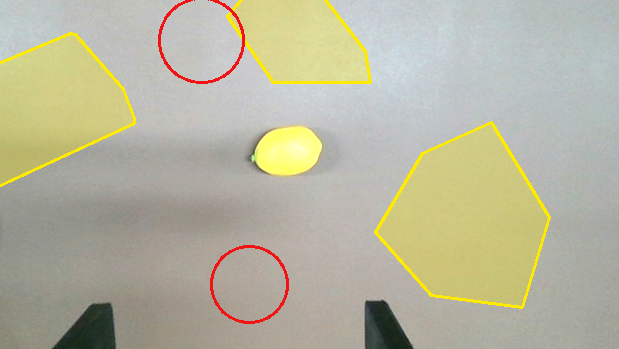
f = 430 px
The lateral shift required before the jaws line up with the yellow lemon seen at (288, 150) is 1.5 in to the right.
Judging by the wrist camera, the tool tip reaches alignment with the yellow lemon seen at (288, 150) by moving up.
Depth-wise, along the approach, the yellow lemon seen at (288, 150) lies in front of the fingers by 14.6 in.
